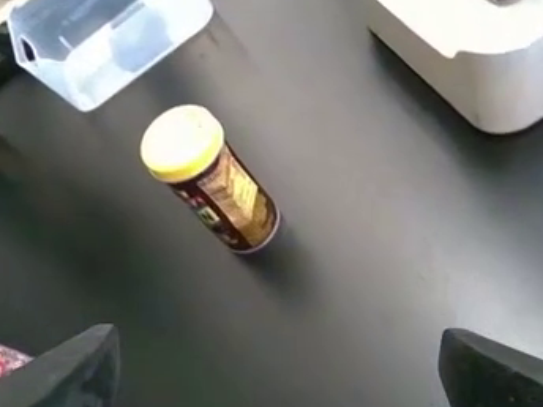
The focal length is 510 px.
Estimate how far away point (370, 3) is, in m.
0.373
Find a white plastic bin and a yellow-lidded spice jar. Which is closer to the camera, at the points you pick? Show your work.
White plastic bin: at (509, 59), depth ≈ 26.7 cm
Yellow-lidded spice jar: at (187, 153), depth ≈ 29.5 cm
Comparison: 26.7 < 29.5
Answer: white plastic bin
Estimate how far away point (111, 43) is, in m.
0.515
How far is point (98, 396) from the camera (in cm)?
9.4
